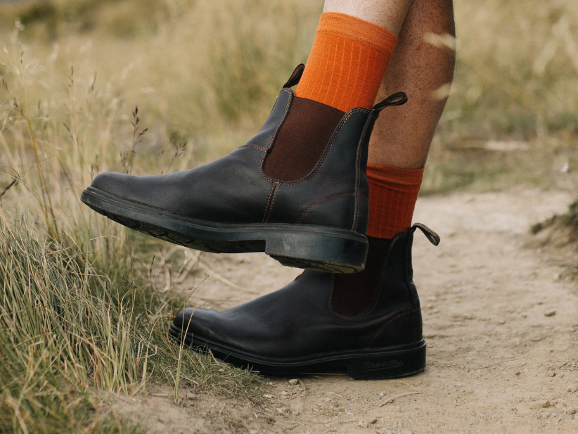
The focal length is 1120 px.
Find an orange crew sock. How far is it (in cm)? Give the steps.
Pixel: (346, 62)
Edge pixels: (322, 103), (370, 22)
Size in the image = sqrt((370 - 322)^2 + (103 - 22)^2) = 94 px
Physical size: about 9.9 cm
Depth = focal length * physical size / size in the image = 1120 * 9.9 / 94 = 118.0 cm
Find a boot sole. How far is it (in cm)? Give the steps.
Pixel: (242, 238)
Edge pixels: (82, 200), (365, 257)
Size in the image = sqrt((365 - 82)^2 + (257 - 200)^2) = 289 px
Physical size: about 29.2 cm
Depth = focal length * physical size / size in the image = 1120 * 29.2 / 289 = 113.2 cm
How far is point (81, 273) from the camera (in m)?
1.21
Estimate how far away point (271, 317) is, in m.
1.25
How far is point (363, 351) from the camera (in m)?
1.27
